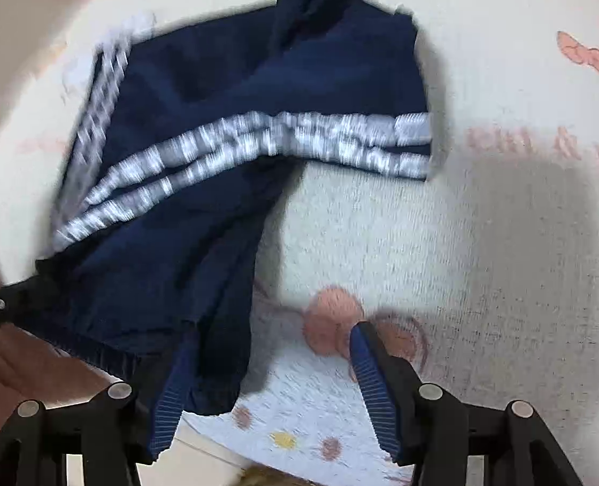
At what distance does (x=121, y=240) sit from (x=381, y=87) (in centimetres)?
15.4

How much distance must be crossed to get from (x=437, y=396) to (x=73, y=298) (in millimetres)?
178

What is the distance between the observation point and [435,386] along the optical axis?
3.22 inches

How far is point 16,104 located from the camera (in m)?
0.298

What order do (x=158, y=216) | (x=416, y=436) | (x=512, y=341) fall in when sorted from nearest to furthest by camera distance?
(x=416, y=436), (x=512, y=341), (x=158, y=216)

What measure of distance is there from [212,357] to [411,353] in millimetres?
84

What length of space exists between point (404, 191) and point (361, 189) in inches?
0.79

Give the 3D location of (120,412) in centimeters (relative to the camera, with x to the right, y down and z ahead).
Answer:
(-4.5, 4.4, 6.7)

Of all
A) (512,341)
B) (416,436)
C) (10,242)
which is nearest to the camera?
(416,436)

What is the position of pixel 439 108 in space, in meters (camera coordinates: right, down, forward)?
(0.074, -0.070, 0.152)

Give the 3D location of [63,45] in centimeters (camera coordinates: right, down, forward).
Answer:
(-31.6, -27.8, 30.3)

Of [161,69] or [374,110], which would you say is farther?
[161,69]

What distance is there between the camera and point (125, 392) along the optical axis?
7.4 centimetres

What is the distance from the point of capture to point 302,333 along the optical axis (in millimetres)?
138

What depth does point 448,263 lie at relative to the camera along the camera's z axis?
131mm

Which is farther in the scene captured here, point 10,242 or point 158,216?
point 10,242

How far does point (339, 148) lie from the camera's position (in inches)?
5.63

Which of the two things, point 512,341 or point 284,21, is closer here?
point 512,341

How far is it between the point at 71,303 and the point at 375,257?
160 mm

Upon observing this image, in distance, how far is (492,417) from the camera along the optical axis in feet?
0.229

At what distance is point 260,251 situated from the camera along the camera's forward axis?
6.03 inches

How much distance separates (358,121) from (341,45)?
55 mm

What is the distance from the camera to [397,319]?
0.130 meters
